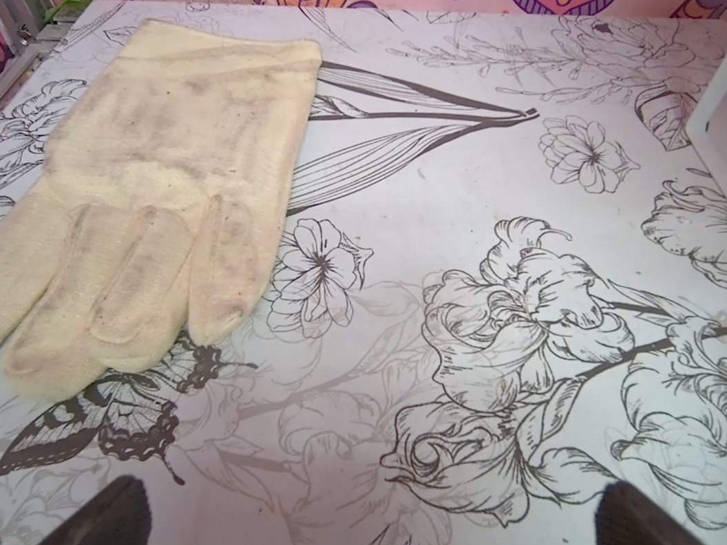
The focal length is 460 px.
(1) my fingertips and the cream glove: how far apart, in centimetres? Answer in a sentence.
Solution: Distance is 16.8 cm.
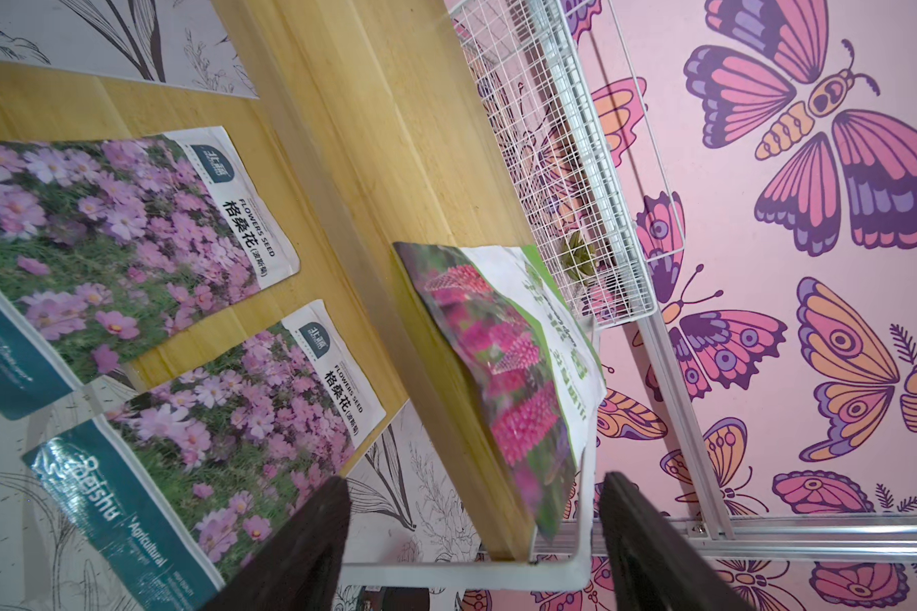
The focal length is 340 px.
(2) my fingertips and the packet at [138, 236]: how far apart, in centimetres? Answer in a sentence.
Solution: Distance is 23.0 cm.
